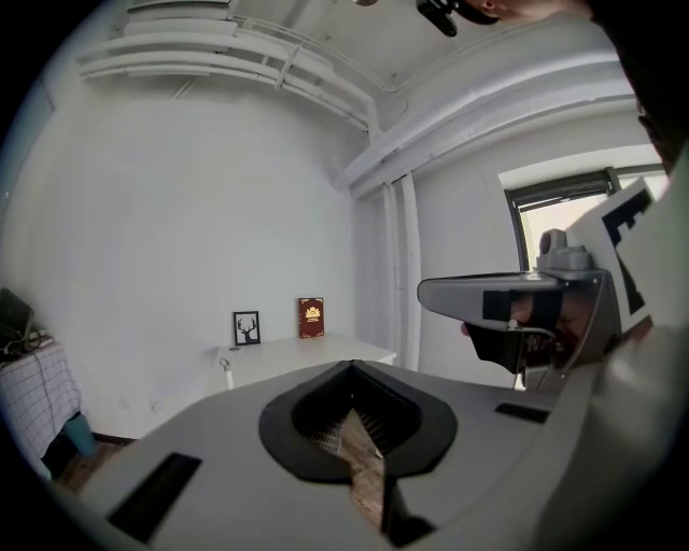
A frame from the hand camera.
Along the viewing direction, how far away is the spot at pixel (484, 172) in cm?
Roughly 79.0 cm from the viewpoint.
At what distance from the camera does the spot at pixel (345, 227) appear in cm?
Estimated at 137.4 cm.
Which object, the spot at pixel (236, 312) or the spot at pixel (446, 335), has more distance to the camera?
Probably the spot at pixel (446, 335).
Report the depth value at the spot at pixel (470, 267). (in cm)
Estimated at 93.9 cm.
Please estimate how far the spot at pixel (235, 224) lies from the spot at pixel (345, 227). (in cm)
The distance is about 85.1 cm.
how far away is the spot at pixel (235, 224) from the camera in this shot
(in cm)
Around 87.1 cm.
